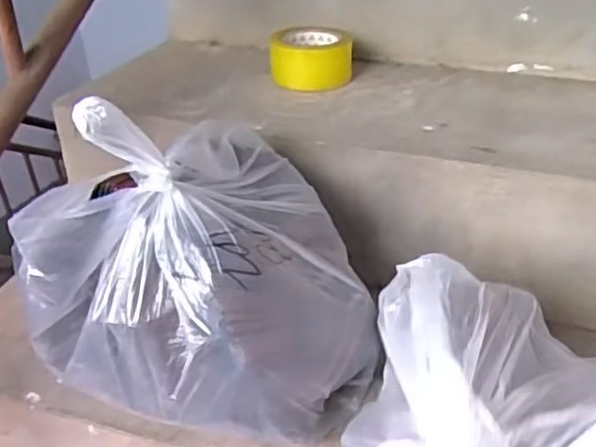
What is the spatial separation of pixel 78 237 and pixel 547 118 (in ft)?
1.732

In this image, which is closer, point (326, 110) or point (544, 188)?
point (544, 188)

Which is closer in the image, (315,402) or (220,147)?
(315,402)

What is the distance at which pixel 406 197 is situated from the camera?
27.01 inches

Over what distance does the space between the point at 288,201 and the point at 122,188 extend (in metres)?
0.150

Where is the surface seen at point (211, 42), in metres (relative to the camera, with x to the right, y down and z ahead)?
(-0.132, -0.277, 0.990)

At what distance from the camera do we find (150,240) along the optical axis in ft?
1.608

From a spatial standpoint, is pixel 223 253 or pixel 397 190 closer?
pixel 223 253

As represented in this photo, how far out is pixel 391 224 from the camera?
0.715m

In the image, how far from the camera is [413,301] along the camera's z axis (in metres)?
0.509

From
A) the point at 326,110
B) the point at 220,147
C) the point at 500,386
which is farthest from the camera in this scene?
the point at 326,110

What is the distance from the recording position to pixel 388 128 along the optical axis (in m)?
0.720

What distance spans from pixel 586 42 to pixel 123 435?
27.66 inches

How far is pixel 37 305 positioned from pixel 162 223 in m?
0.120

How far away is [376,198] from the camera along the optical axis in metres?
0.699

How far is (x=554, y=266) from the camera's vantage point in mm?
666

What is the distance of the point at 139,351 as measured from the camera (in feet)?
1.637

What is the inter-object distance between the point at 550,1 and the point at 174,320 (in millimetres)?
621

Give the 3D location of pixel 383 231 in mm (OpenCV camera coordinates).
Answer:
(98, 9, 727)

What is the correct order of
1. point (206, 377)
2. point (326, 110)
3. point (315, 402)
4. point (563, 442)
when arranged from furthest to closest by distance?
point (326, 110)
point (315, 402)
point (206, 377)
point (563, 442)

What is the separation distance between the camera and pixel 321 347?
520 millimetres

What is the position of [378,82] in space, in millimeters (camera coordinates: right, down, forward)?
(108, -189, 859)

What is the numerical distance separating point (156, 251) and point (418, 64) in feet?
1.854
